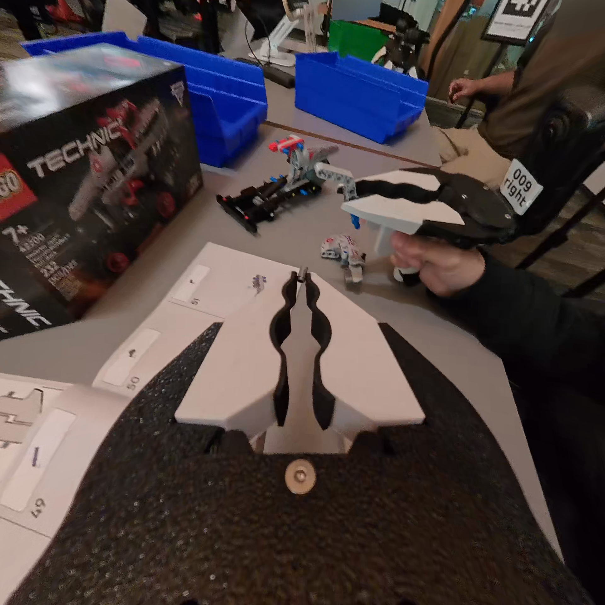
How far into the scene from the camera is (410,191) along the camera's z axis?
0.752ft

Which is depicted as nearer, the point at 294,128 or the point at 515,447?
the point at 515,447

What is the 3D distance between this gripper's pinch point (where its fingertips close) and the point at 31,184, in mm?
191

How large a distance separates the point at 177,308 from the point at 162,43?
0.558 metres

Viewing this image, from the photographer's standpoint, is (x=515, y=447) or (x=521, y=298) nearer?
(x=515, y=447)

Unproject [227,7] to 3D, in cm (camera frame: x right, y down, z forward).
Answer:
(-84.7, -333.0, 286.1)

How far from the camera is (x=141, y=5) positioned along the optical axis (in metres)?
2.448

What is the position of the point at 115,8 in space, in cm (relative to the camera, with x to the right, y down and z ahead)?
(-166.2, -262.2, 226.0)

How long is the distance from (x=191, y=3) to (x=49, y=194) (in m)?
3.682

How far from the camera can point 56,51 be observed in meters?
0.388

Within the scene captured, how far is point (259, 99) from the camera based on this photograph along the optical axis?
0.506 meters

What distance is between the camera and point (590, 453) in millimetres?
214

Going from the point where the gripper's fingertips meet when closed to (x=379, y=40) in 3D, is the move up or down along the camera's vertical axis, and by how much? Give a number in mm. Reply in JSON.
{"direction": "up", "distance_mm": 1274}

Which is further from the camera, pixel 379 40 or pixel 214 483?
pixel 379 40

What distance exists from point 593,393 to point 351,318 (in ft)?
1.021

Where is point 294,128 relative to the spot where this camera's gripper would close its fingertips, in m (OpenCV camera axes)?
(-0.019, -0.391, 0.438)

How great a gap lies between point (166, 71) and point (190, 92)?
10.1 cm

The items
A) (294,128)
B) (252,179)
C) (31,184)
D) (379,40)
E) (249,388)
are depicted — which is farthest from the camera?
(379,40)

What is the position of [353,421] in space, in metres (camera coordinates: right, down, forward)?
(0.013, 0.031, 0.067)

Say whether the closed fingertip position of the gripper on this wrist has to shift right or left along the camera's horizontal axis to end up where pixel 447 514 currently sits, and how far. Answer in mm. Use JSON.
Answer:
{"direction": "right", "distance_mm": 26}

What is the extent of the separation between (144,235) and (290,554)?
32.6 cm

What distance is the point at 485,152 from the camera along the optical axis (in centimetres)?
97.5

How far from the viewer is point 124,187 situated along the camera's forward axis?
9.56 inches

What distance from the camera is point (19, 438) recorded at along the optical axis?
6.76 inches

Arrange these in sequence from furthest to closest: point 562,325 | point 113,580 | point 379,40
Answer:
1. point 379,40
2. point 562,325
3. point 113,580

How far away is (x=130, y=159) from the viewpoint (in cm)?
24.2

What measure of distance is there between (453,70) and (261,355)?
5.359 metres
